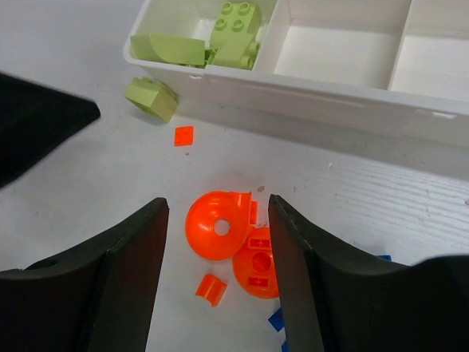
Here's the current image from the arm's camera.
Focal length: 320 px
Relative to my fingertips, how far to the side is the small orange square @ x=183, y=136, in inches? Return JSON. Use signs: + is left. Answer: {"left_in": 1.3}
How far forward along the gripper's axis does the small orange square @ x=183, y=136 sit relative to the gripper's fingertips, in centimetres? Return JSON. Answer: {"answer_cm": 10.8}
